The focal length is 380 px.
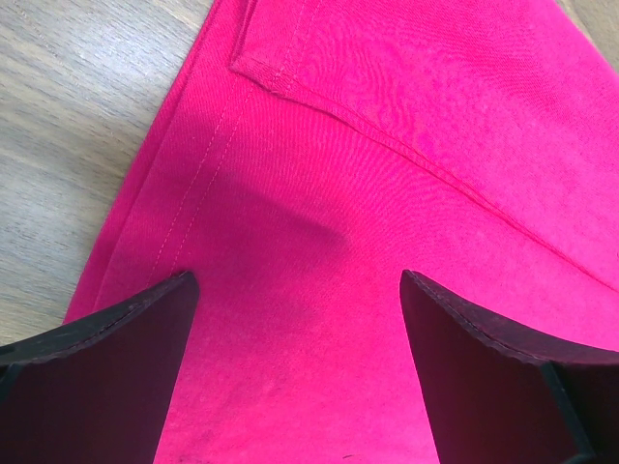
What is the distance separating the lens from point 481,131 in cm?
17.9

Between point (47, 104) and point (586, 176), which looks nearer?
point (47, 104)

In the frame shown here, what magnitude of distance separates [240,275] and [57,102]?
0.287 feet

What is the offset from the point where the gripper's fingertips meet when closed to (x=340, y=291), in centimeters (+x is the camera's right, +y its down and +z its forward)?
(1.9, 0.9, 2.7)

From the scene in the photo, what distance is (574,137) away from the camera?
200mm

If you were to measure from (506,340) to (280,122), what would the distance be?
0.357 feet

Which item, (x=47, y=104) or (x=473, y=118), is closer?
(x=47, y=104)

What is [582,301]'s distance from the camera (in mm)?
242

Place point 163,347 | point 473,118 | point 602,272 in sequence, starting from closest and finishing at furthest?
1. point 163,347
2. point 473,118
3. point 602,272

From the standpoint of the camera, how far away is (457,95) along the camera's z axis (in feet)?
0.556

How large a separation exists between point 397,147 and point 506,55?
0.222 feet

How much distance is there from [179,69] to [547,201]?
0.643 feet

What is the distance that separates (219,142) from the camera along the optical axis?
14.1 centimetres

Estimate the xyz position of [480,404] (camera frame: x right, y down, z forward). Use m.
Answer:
(0.037, 0.036, 0.082)

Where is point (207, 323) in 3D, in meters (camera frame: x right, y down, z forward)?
(-0.044, 0.036, 0.159)

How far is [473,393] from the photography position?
0.279 feet

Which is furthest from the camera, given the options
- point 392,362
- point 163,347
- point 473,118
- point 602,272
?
point 602,272

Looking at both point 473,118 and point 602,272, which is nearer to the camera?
point 473,118

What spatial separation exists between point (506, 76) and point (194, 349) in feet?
0.612

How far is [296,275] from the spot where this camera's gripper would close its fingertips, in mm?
17

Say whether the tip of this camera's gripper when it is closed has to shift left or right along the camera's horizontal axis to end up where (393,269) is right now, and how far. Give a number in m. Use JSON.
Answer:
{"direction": "right", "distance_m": 0.045}

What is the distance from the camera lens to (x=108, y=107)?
0.414 ft

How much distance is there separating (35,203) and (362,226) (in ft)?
0.409

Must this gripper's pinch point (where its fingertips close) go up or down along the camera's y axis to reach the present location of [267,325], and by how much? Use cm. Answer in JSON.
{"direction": "down", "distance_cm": 2.3}

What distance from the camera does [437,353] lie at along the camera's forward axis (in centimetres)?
10.9

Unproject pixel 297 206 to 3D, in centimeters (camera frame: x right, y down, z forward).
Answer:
(-0.6, -1.3, 15.8)

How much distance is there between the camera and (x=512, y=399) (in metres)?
0.069
